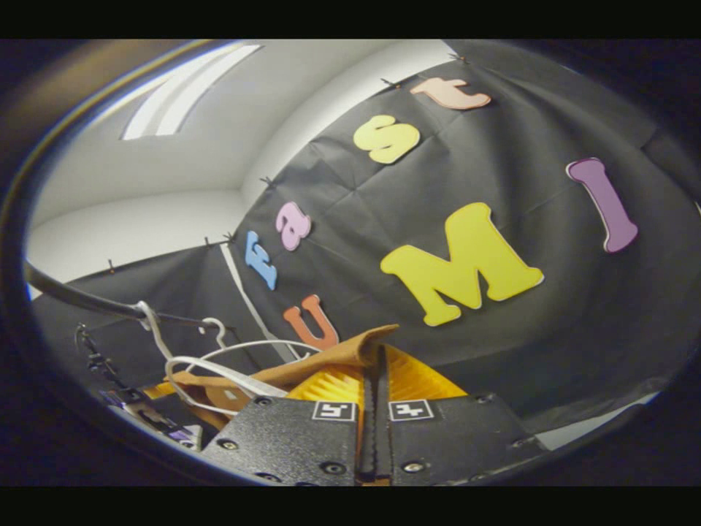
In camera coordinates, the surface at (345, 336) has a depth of 31.8 in.
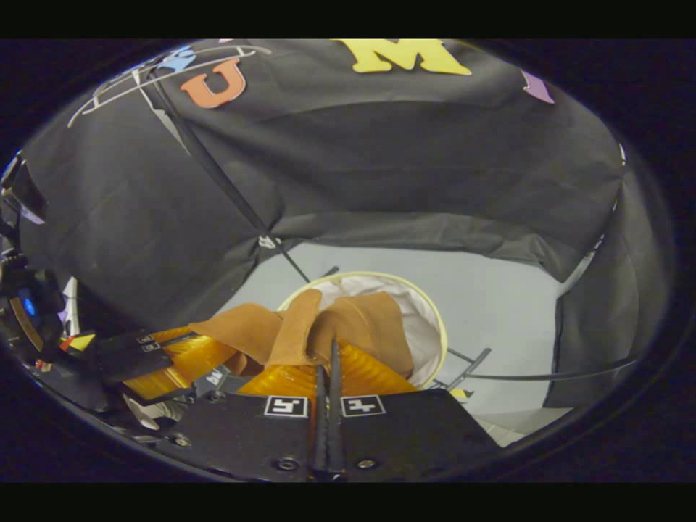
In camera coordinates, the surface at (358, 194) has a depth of 38.9 in.
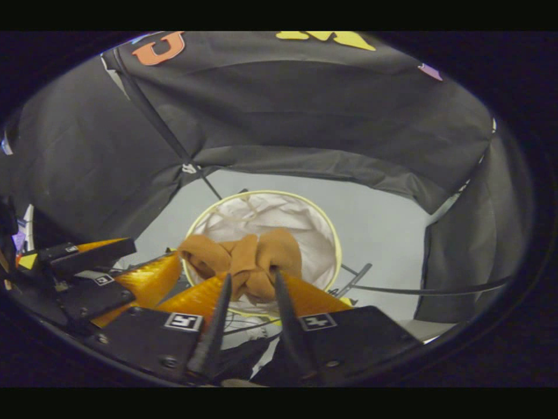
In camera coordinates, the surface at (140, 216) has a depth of 42.5 in.
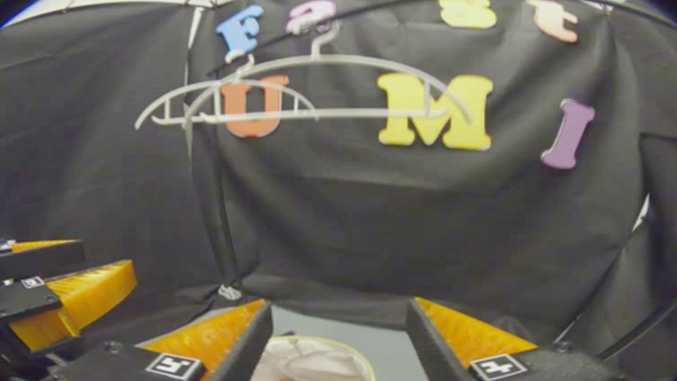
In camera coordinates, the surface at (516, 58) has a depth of 22.0 in.
